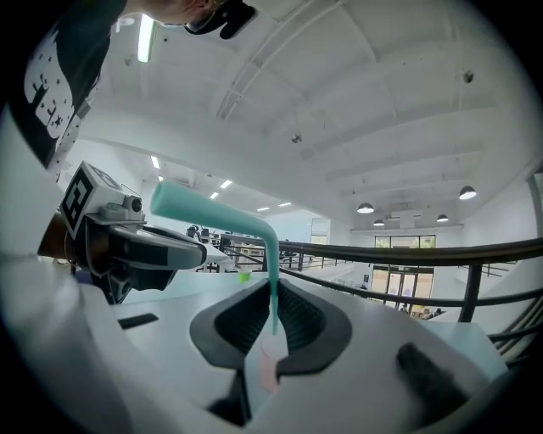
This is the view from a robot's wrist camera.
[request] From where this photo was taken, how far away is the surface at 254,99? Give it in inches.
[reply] 81.9 in
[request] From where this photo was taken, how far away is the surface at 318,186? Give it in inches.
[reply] 178.2 in
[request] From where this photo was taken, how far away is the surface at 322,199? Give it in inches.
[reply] 184.4 in
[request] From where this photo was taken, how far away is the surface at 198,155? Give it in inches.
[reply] 87.3 in
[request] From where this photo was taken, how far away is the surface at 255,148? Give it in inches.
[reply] 117.0 in
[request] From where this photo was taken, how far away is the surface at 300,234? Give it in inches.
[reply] 209.0 in
